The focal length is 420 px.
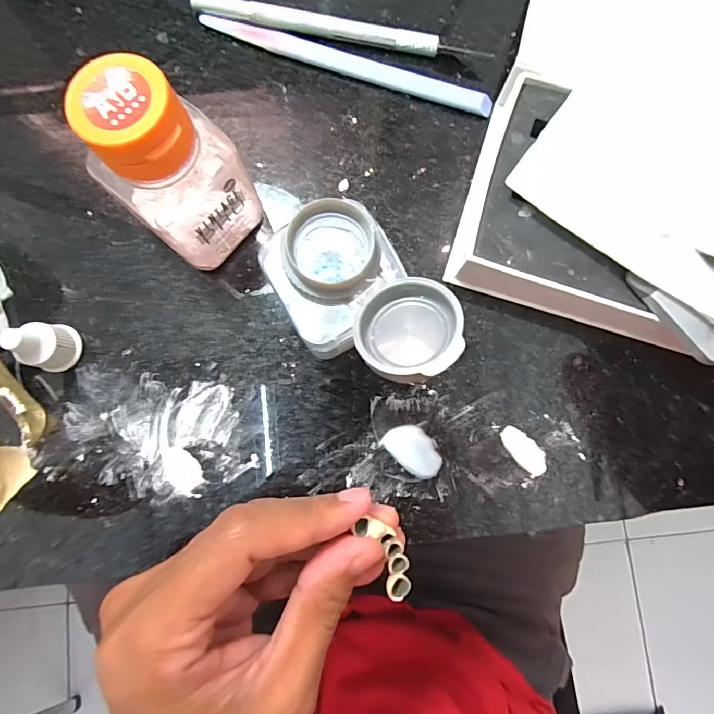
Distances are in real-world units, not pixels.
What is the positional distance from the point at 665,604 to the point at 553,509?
1.274m

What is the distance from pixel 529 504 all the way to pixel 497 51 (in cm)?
20.3

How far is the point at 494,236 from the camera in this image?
0.164 m

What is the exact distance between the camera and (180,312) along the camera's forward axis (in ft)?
0.594

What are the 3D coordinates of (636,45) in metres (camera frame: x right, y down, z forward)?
(0.119, -0.133, 0.177)

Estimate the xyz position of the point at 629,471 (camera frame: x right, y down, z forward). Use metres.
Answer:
(0.115, 0.049, 0.176)

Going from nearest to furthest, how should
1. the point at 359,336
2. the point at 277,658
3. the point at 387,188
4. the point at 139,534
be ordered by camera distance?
the point at 359,336 → the point at 277,658 → the point at 139,534 → the point at 387,188

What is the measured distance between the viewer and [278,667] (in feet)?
0.438

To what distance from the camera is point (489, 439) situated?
17.7cm

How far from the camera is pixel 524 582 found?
401 mm

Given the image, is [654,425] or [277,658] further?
[654,425]

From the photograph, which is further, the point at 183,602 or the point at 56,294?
the point at 56,294

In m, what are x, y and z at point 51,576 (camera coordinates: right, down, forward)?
(-0.123, 0.088, 0.167)

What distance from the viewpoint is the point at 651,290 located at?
15.5cm

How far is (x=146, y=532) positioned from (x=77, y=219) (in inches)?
5.44

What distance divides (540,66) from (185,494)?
23.1 centimetres

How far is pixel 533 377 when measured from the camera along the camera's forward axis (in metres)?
0.181

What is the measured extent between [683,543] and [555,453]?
4.014 feet

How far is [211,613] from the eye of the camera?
0.403ft

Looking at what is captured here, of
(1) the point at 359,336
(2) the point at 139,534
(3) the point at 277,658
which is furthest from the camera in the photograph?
(2) the point at 139,534

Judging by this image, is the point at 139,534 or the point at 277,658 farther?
the point at 139,534

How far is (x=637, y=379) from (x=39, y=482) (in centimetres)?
25.6

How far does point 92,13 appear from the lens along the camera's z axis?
0.650 ft
